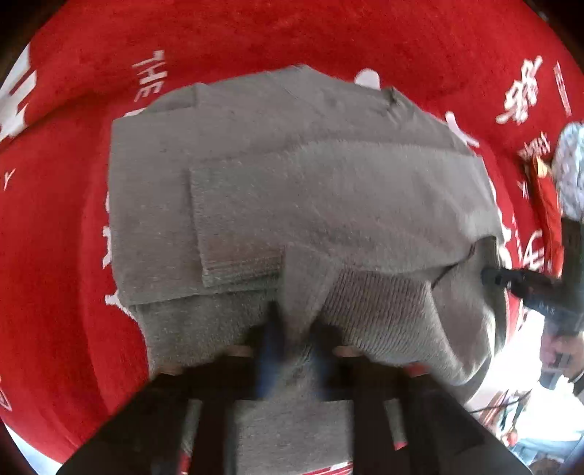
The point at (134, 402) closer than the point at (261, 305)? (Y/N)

Y.

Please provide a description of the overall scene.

A grey piece of fabric lies on a red cloth that bears white patterns. Dark gripper fingers appear blurred at the bottom edge of the view. At the right, another dark mechanical device is close to the fabric, and part of a hand is visible near the edge.

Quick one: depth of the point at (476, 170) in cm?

23.9

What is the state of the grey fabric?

The grey fabric is partly folded, with layers overlapping one another.

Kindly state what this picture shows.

The picture shows grey fabric lying on a red and white patterned cloth, with dark gripper fingers in the foreground.

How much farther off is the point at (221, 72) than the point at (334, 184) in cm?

2.8

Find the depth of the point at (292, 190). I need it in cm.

14.3

